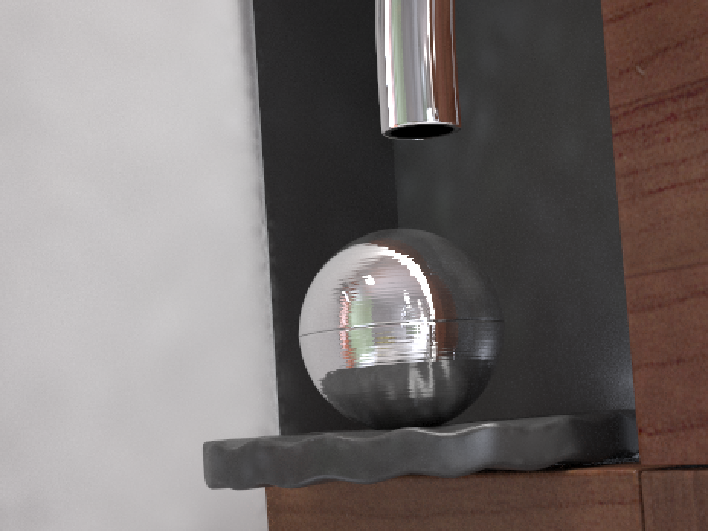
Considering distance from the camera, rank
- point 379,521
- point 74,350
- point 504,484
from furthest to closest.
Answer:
point 74,350 → point 379,521 → point 504,484

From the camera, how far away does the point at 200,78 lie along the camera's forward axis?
830 millimetres

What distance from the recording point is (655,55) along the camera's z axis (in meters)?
0.55

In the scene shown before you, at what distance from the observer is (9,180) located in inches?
29.8

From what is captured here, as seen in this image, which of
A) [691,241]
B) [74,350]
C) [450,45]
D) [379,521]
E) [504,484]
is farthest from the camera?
[74,350]

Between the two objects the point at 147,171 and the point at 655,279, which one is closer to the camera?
the point at 655,279

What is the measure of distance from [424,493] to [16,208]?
0.89 feet

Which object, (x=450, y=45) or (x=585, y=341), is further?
(x=585, y=341)

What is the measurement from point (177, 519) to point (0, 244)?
0.60 ft

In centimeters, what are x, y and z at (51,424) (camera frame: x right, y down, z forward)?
(-16, 9, 75)

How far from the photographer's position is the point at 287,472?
600 mm

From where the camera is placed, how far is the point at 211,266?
0.82 m

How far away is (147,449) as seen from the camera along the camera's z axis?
0.78 m

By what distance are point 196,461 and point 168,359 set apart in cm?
6

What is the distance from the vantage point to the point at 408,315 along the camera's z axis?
634 millimetres

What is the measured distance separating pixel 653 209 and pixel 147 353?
0.34m

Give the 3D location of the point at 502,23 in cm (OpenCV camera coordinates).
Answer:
(9, -15, 82)

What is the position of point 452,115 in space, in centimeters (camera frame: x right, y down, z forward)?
(2, -3, 32)

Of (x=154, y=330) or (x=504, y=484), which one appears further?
(x=154, y=330)

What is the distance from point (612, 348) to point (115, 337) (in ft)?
0.92

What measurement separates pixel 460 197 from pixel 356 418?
0.75 ft

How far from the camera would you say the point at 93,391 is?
0.77 meters

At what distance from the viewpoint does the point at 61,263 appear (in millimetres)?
766
